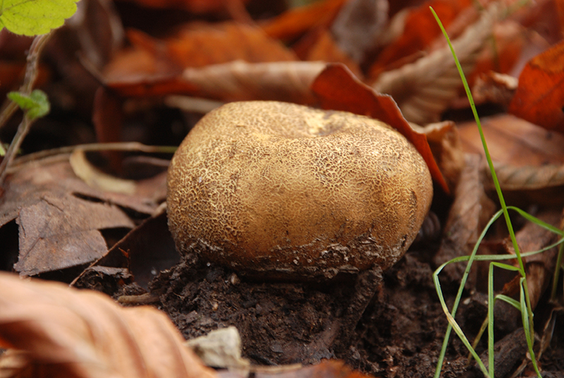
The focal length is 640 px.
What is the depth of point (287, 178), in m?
0.129
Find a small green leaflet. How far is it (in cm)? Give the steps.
Position in the image: (32, 103)
Edge pixels: (8, 94), (49, 109)
Apparent size = sqrt((49 - 8)^2 + (109 - 94)^2) = 44 px
Physical size ≈ 1.0 cm
Distance = focal length * physical size / apparent size = 640 * 1.0 / 44 = 14.5 cm
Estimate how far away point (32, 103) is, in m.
0.149
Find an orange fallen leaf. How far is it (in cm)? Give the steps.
Position in the image: (369, 105)
Edge pixels: (321, 72), (448, 190)
Apparent size = sqrt((448 - 321)^2 + (190 - 72)^2) = 173 px
Physical size ≈ 4.2 cm
Distance = focal length * physical size / apparent size = 640 * 4.2 / 173 = 15.5 cm
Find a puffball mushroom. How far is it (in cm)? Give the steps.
Position in the image: (296, 190)
Edge pixels: (169, 185), (431, 198)
Apparent size = sqrt((431 - 169)^2 + (198 - 185)^2) = 262 px
Physical size ≈ 5.4 cm
Distance = focal length * physical size / apparent size = 640 * 5.4 / 262 = 13.2 cm
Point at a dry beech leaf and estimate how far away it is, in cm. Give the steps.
Position in the image: (231, 82)
Edge pixels: (108, 86), (324, 67)
Apparent size = sqrt((324 - 108)^2 + (86 - 67)^2) = 217 px
Physical size ≈ 6.6 cm
Distance = focal length * physical size / apparent size = 640 * 6.6 / 217 = 19.5 cm
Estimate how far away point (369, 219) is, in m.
0.131
